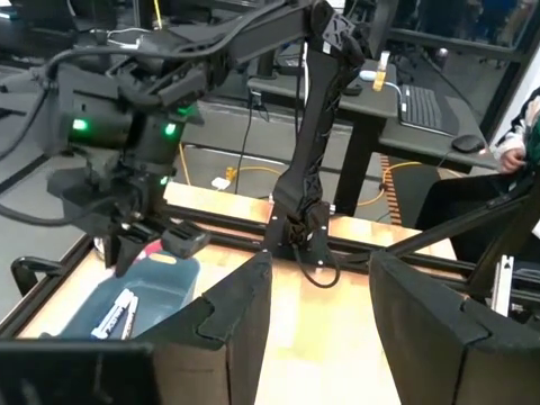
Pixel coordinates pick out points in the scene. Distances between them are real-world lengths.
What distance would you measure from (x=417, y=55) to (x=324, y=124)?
2750 mm

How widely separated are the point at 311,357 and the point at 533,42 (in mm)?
2903

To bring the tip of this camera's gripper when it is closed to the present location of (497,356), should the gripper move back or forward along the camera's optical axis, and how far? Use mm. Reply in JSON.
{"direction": "back", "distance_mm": 59}

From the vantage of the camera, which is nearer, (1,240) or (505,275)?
(505,275)

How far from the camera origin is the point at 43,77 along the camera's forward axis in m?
0.322

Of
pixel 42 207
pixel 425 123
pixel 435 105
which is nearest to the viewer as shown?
pixel 425 123

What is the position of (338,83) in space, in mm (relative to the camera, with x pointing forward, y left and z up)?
(518, -98, 170)

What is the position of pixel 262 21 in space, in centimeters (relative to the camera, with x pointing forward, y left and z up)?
(40.8, 0.8, 20.2)

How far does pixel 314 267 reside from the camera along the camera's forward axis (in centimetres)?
68.3

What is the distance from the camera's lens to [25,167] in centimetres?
221.9

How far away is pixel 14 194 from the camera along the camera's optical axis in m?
2.021

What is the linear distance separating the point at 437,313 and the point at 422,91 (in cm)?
148.5

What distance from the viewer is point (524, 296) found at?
666 mm

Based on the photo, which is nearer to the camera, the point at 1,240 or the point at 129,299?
the point at 129,299

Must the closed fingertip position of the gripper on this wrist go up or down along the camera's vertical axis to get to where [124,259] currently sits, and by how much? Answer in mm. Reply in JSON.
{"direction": "down", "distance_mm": 43}

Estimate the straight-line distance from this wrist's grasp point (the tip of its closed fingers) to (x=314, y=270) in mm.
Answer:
592

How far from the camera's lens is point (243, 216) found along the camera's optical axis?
2.549 feet

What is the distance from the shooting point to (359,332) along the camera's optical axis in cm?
58.5

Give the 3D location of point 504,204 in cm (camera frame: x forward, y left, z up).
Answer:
(55.7, -37.4, -0.3)

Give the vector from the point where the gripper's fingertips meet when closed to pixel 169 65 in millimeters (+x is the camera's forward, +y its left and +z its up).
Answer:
(244, 112, 150)

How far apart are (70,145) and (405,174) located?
230.0 cm

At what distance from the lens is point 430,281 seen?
0.080m

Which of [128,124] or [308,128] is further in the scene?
[308,128]

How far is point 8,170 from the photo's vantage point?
2172 mm

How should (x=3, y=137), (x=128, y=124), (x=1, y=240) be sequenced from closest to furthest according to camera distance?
1. (x=128, y=124)
2. (x=1, y=240)
3. (x=3, y=137)

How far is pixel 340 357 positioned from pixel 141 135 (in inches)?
16.65

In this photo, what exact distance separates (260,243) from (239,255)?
0.047m
